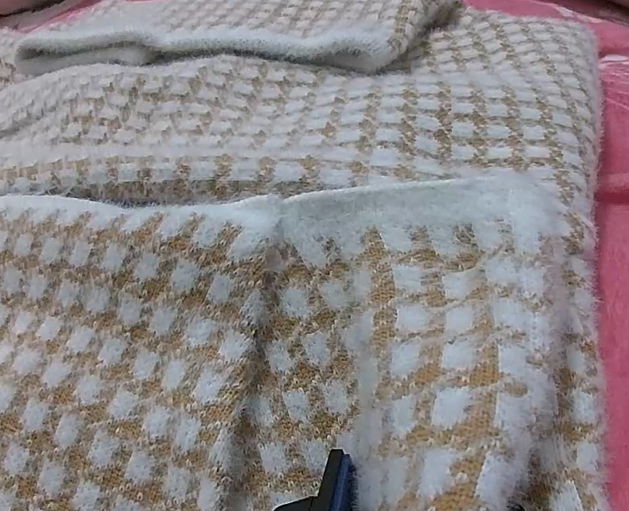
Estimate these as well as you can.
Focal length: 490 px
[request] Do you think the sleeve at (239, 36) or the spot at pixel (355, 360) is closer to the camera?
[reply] The spot at pixel (355, 360) is closest.
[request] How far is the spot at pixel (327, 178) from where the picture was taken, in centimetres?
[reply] Roughly 14.9 cm.
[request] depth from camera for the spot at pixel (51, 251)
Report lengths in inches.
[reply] It's about 5.7 in away.
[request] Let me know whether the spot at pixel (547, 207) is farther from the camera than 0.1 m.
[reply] Yes
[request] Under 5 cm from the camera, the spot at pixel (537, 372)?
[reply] No
